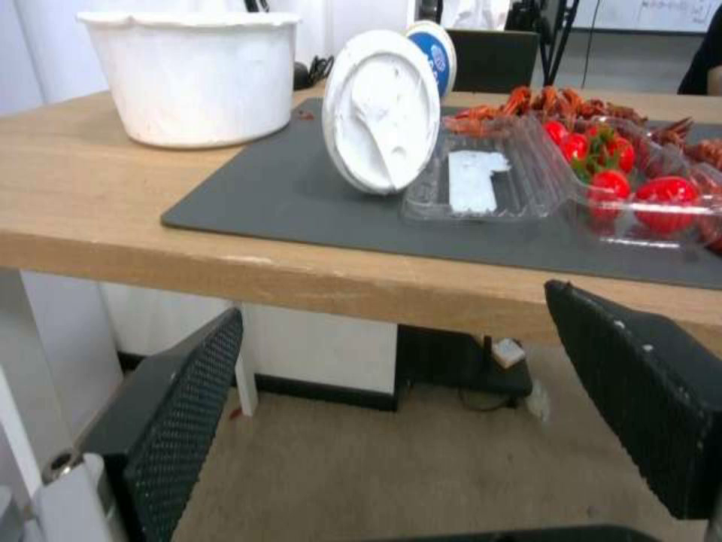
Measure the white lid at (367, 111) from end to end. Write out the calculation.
Actual size ≈ 8.5 cm
Endpoints: (323, 111), (439, 111)
Apparent size = 439 − 323 = 116 px
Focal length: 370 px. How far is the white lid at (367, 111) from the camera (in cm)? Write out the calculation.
Distance = focal length × actual size / apparent size = 370 × 8.5 / 116 = 27.1 cm
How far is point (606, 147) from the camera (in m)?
0.308
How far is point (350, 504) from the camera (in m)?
0.906
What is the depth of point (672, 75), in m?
2.442
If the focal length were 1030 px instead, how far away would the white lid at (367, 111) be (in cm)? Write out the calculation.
Distance = focal length × actual size / apparent size = 1030 × 8.5 / 116 = 75.5 cm
